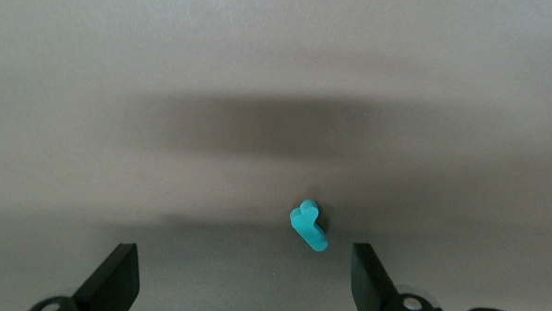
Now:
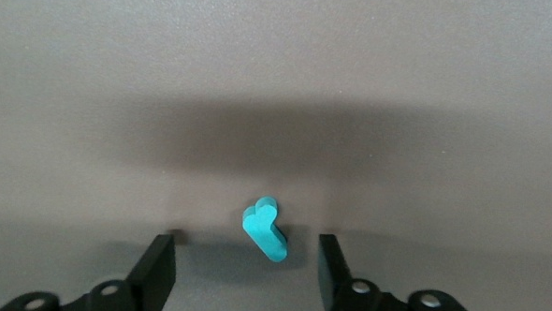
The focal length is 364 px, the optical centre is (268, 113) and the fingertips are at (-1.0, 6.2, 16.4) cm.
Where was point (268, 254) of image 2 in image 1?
[311, 245]
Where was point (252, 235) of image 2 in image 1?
[298, 230]
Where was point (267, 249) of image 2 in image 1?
[311, 241]
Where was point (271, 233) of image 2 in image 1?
[314, 229]
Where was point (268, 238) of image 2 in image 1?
[312, 233]
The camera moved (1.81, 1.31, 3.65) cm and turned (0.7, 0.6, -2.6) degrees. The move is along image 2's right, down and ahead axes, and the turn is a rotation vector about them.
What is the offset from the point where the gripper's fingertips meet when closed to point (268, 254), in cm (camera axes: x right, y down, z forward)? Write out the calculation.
Same point in image 1: (311, 245)
Lens distortion: small
With the camera's turn undone = (311, 245) rotated by (-0.7, -0.6, 2.6) degrees = (301, 252)
Parallax in x = 301 − 268 = 33 px
Pixels from centre = 301 − 268 = 33 px
Depth = (focal length × move right − pixels from centre × move ahead) ÷ parallax = (364 × 1.81 − 33 × 3.65) ÷ 33 = (658.84 − 120.45) ÷ 33 = 538.39 ÷ 33 = 16.3 cm
Right of the camera = (x − centre x) × depth ÷ focal length = (268 − 268) × 16.3 ÷ 364 = 0.0 cm
Down from the camera = (y − centre y) × depth ÷ focal length = (254 − 113) × 16.3 ÷ 364 = 6.3 cm
From the fingertips = (right, down, depth) − fingertips = (0.0, 6.3, 16.3) − (-1.0, 6.2, 16.4) = (1.0, 0.1, -0.1) cm
Is that point where the fingertips would close? yes
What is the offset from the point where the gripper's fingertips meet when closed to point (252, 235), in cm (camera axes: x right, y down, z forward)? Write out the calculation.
Same point in image 1: (298, 230)
Lens distortion: small
With the camera's turn undone = (298, 230) rotated by (-0.7, -0.6, 2.6) degrees = (289, 236)
Parallax in x = 289 − 252 = 37 px
Pixels from centre = 289 − 268 = 21 px
Depth = (focal length × move right − pixels from centre × move ahead) ÷ parallax = (364 × 1.81 − 21 × 3.65) ÷ 37 = (658.84 − 76.65) ÷ 37 = 582.19 ÷ 37 = 15.7 cm
Right of the camera = (x − centre x) × depth ÷ focal length = (252 − 268) × 15.7 ÷ 364 = -0.7 cm
Down from the camera = (y − centre y) × depth ÷ focal length = (235 − 113) × 15.7 ÷ 364 = 5.3 cm
From the fingertips = (right, down, depth) − fingertips = (-0.7, 5.3, 15.7) − (-1.0, 6.2, 16.4) = (0.3, -0.9, -0.7) cm
Is that point where the fingertips would close? yes
